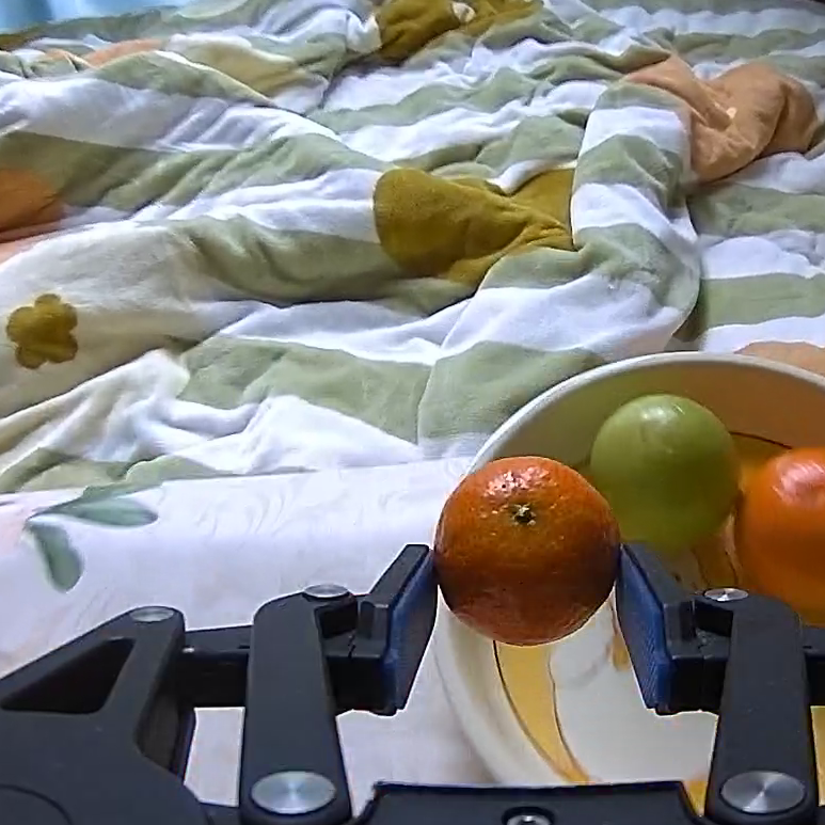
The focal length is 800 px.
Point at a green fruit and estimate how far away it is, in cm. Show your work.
Pixel: (664, 471)
Edge pixels: (631, 399), (705, 540)
Size in the image = sqrt((705 - 631)**2 + (540 - 399)**2) = 159 px
True size ~ 5.3 cm
Distance = focal length * true size / size in the image = 800 * 5.3 / 159 = 26.7 cm
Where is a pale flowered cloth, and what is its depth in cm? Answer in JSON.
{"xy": [272, 524], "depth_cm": 28.6}
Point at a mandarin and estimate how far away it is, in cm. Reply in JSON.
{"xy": [525, 551], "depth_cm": 13.0}
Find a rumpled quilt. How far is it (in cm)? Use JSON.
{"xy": [272, 193], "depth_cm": 65.3}
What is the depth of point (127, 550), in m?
0.273
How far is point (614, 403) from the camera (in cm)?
29.4
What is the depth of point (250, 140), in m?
0.714
